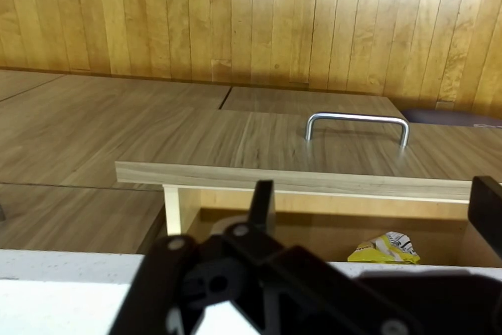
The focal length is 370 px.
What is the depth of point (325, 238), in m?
0.465
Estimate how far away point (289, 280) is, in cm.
8.7
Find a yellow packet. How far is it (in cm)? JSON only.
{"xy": [388, 249], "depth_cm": 44.9}
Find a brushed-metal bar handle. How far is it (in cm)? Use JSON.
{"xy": [321, 115], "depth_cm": 39.7}
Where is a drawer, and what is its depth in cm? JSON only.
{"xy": [248, 99], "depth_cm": 90.7}
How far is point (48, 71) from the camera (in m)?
1.068
